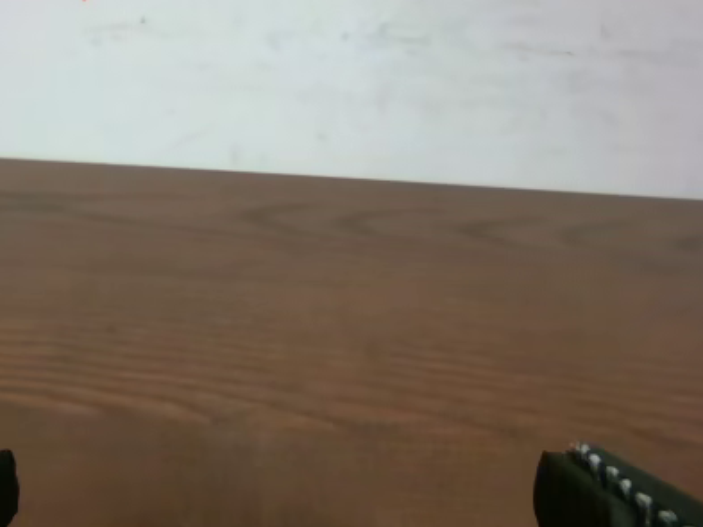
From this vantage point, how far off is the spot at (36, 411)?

301 mm.

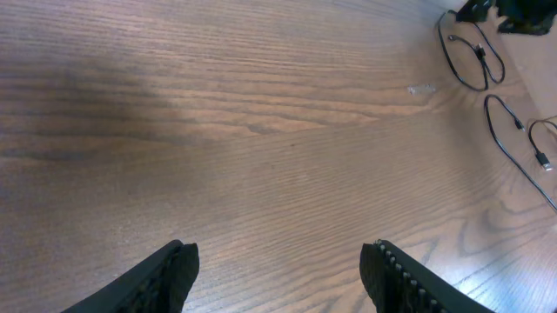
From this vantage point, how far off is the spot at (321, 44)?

392 mm.

